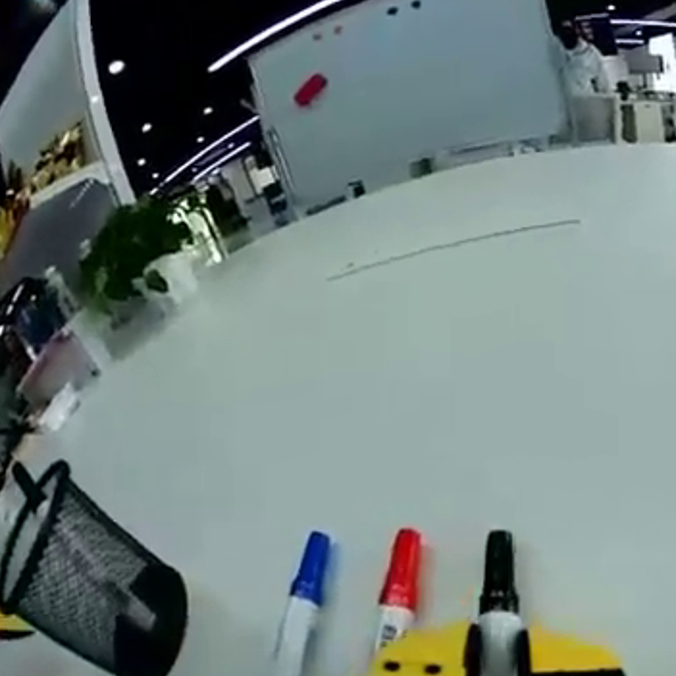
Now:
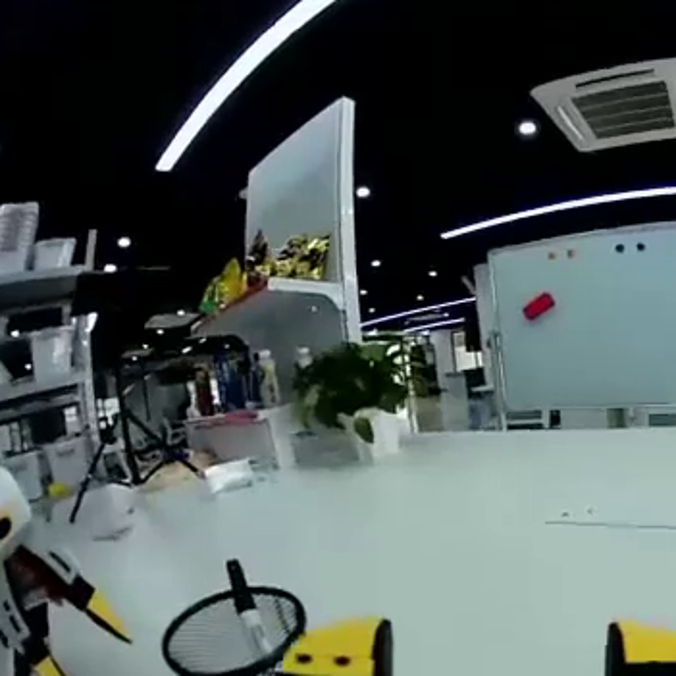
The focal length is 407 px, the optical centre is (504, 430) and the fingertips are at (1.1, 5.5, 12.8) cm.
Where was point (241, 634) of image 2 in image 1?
[71, 565]
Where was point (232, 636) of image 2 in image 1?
[66, 571]
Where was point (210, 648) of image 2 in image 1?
[58, 594]
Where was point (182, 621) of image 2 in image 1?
[28, 581]
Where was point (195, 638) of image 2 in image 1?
[44, 591]
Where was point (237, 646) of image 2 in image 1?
[73, 578]
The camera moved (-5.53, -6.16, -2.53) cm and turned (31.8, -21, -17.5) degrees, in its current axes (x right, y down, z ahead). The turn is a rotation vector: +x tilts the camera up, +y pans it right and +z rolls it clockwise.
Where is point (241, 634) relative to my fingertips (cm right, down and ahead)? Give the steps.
Match in image 1: (71, 565)
Lens distortion: too large to triangulate
Depth by eye ≈ 17.9 cm
Right of the camera ≈ -15.4 cm
Down from the camera ≈ 12.0 cm
Offset = (right, down, depth) - fingertips = (-15.4, 12.0, 17.9) - (1.1, 5.5, 12.8) = (-16.5, 6.5, 5.1) cm
Between the fingers? no
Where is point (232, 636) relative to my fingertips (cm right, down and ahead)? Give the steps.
Match in image 1: (66, 571)
Lens distortion: too large to triangulate
Depth by eye ≈ 17.6 cm
Right of the camera ≈ -16.0 cm
Down from the camera ≈ 12.2 cm
Offset = (right, down, depth) - fingertips = (-16.0, 12.2, 17.6) - (1.1, 5.5, 12.8) = (-17.1, 6.7, 4.8) cm
Between the fingers? no
